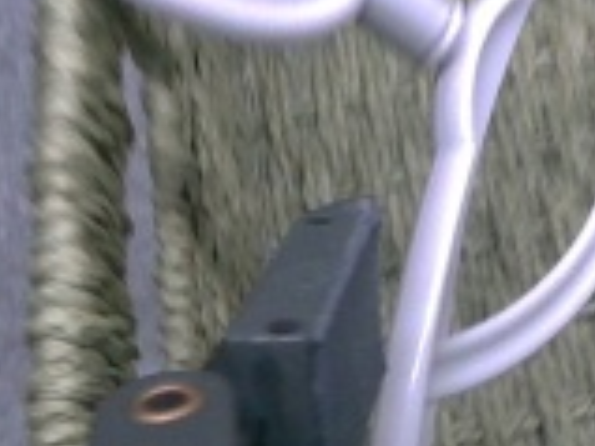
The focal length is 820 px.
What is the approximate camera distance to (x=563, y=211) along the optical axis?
0.670ft

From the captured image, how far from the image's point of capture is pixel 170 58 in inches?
6.11

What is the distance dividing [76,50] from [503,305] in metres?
0.122

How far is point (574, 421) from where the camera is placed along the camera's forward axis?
0.185m

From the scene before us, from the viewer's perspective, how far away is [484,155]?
0.215 meters

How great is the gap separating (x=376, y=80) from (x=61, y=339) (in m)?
0.140

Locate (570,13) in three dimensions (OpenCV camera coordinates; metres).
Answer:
(0.079, -0.061, 0.225)

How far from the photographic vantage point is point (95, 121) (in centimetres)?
11.7

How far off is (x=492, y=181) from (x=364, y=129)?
0.125 feet

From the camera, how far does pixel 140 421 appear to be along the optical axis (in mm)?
71

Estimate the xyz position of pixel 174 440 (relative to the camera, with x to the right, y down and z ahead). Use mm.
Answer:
(-9, 17, 68)

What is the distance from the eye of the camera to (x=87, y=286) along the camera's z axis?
0.112 meters

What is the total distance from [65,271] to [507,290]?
12.0 centimetres

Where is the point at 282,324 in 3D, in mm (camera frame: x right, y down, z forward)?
(-1, 9, 79)

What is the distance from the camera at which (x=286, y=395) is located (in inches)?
3.00

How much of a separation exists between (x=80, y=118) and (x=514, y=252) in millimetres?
122

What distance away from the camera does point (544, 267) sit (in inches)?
7.86
